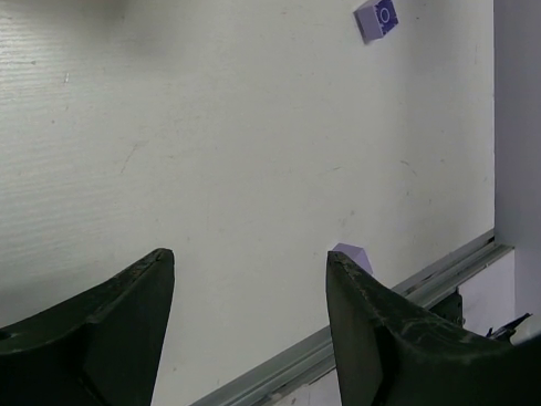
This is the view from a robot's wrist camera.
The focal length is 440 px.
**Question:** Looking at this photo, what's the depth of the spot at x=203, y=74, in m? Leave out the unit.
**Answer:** 0.32

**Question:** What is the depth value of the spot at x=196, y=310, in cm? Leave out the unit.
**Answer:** 34

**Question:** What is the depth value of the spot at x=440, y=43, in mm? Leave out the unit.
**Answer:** 527

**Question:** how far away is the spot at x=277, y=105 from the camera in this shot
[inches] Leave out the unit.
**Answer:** 15

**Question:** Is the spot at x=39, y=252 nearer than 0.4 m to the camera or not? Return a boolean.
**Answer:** true

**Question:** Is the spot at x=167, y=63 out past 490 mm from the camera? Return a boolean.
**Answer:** false

